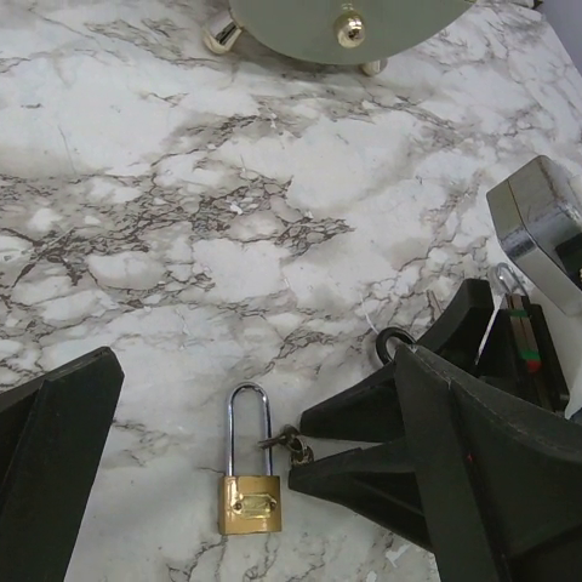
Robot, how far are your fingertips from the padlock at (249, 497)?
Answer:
About 10.9 cm
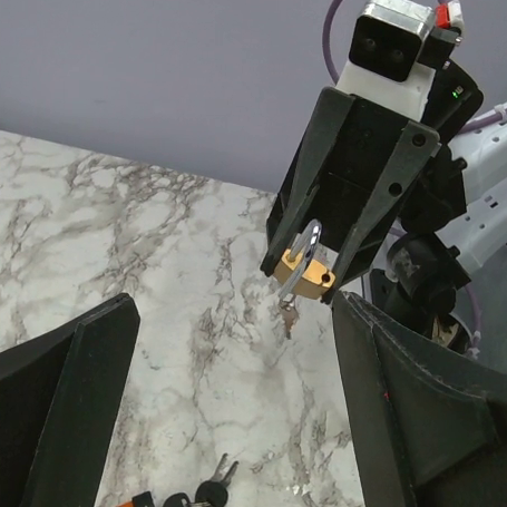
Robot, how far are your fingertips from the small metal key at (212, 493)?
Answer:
About 30.9 cm
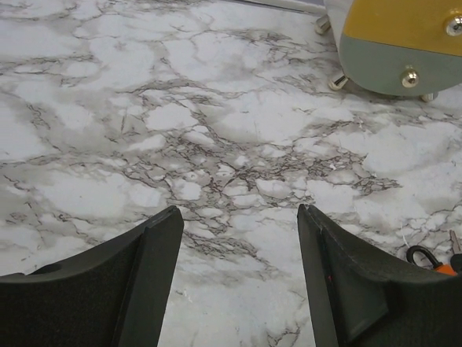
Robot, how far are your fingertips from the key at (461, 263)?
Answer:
About 30.7 cm
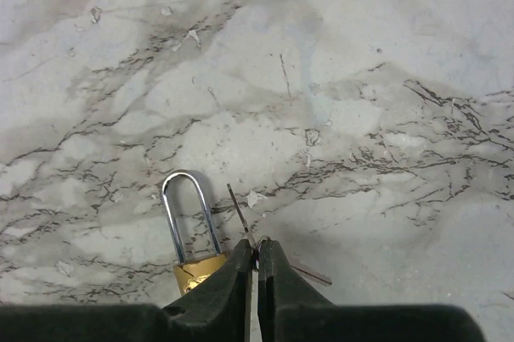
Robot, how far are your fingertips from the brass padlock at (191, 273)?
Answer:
About 4.4 cm
